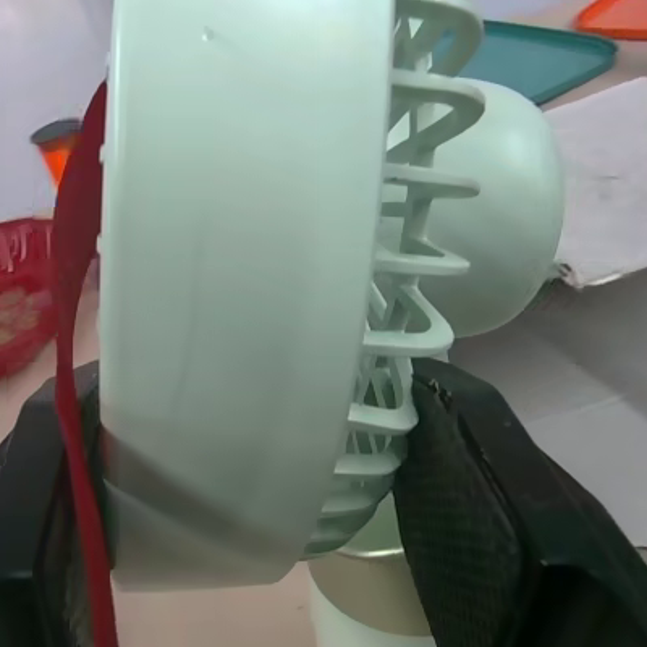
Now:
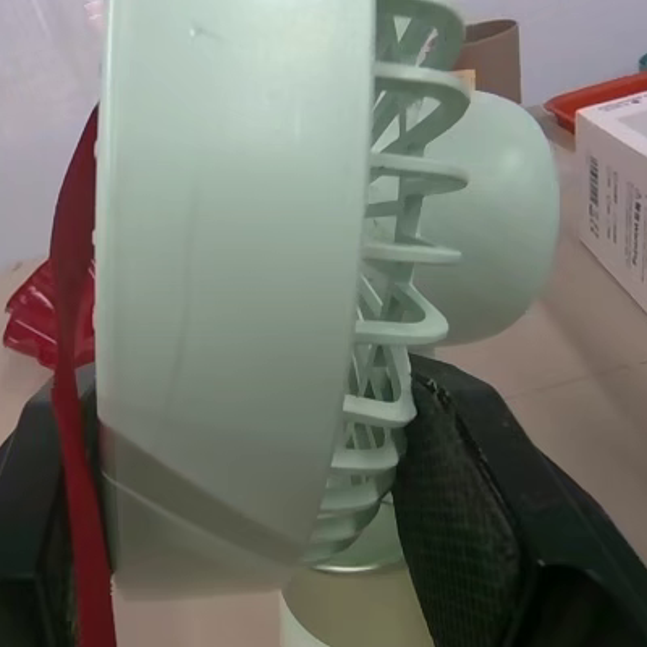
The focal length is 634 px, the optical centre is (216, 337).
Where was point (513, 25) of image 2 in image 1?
hidden
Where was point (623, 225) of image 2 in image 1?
hidden
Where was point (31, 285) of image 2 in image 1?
out of view
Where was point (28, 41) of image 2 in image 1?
out of view
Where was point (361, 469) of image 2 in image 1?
on the gripper
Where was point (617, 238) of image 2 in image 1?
hidden
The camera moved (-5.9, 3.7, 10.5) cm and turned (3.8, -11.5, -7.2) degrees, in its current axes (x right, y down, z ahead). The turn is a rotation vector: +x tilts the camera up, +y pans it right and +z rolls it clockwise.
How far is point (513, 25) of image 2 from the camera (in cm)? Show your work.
In image 1: hidden, so can't triangulate
Depth ~ 50.3 cm
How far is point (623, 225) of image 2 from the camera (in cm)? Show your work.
In image 1: hidden, so can't triangulate
Depth ~ 32.7 cm
